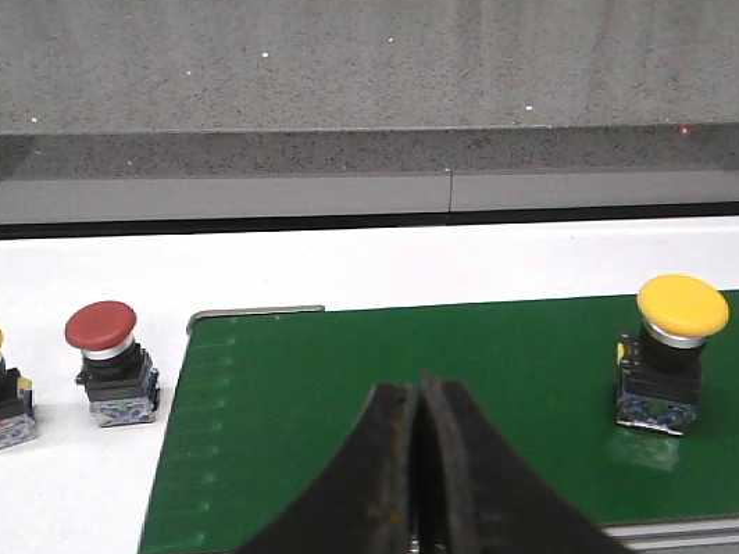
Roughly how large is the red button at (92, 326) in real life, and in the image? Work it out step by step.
True size ≈ 3.7 cm
Edges: (65, 326), (134, 326)
Apparent size = 134 − 65 = 69 px
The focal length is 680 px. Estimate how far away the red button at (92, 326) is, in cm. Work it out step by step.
Depth = focal length × true size ÷ apparent size = 680 × 3.7 ÷ 69 = 36.5 cm
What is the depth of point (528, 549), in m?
0.067
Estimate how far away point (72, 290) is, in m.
0.524
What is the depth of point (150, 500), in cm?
30.7
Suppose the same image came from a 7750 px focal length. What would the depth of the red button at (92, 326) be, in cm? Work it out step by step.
Depth = focal length × true size ÷ apparent size = 7750 × 3.7 ÷ 69 = 415.6 cm
